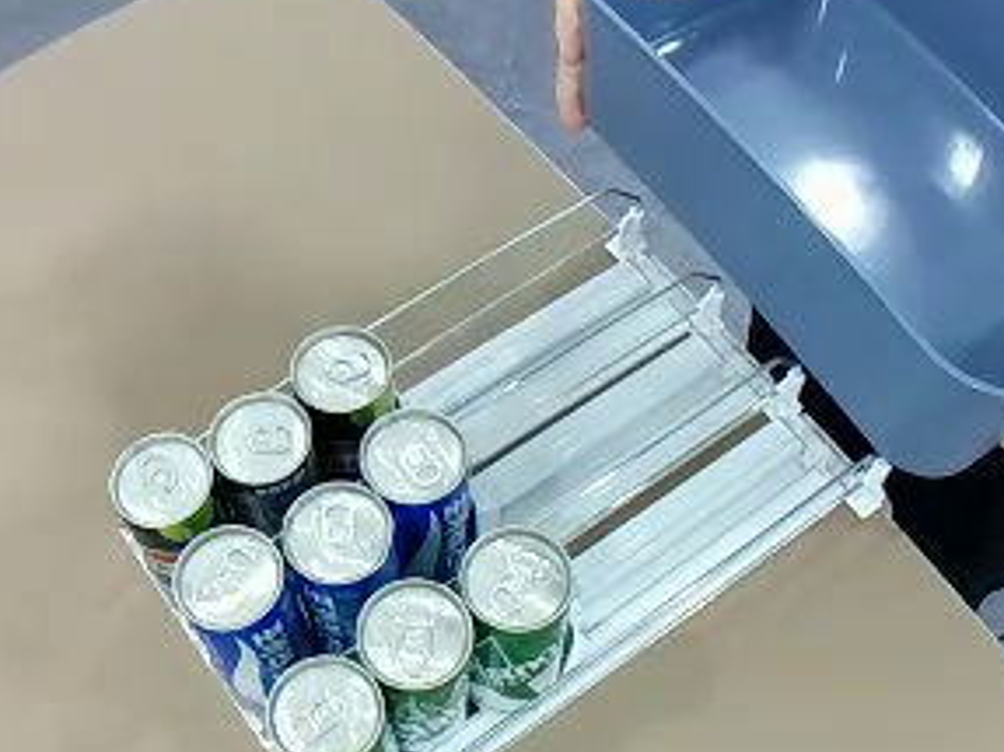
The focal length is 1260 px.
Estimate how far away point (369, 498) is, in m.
0.579
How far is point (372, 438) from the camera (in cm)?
59.4
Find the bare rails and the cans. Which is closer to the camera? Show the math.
Bare rails: at (638, 417), depth ≈ 75.2 cm
Cans: at (341, 571), depth ≈ 56.5 cm
Compare the depths: 56.5 < 75.2
Closer: cans
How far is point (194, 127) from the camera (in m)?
0.851
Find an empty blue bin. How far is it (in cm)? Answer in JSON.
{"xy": [918, 113], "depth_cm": 58.0}
